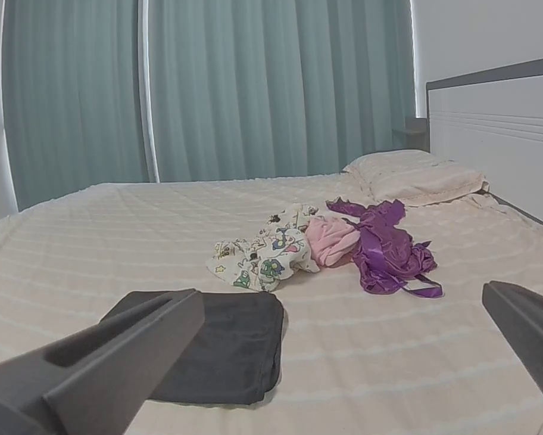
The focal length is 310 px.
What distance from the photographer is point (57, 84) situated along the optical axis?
2063 millimetres

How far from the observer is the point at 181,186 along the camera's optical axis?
1.687 meters

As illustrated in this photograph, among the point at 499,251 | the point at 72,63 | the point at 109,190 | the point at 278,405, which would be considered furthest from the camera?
the point at 72,63

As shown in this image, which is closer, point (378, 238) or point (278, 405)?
point (278, 405)

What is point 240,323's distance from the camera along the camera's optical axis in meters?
0.541

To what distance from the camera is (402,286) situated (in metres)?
0.587

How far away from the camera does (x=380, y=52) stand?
5.395 ft

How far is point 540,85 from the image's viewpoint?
1.749 feet

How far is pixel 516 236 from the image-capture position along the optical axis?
2.130 feet

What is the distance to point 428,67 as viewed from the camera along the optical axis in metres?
1.384

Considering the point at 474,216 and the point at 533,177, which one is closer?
the point at 533,177

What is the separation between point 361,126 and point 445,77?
0.706 meters

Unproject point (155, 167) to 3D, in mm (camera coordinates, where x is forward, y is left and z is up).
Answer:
(2139, 822, 322)

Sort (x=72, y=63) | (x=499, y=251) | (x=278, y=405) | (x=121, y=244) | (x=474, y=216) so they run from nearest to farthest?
(x=278, y=405)
(x=499, y=251)
(x=474, y=216)
(x=121, y=244)
(x=72, y=63)

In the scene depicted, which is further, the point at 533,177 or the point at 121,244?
the point at 121,244

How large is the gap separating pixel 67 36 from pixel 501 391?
9.518 feet

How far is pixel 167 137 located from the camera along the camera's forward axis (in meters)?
2.055

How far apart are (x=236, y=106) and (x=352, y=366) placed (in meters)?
1.770

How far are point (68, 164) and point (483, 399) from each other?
9.060 feet

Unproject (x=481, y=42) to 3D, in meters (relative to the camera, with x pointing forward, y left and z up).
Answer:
(0.799, -0.731, 0.589)

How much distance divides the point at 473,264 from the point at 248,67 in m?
1.708

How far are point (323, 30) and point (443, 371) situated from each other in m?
1.865

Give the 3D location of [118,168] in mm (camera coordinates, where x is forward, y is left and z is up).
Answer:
(2199, 1129, 312)
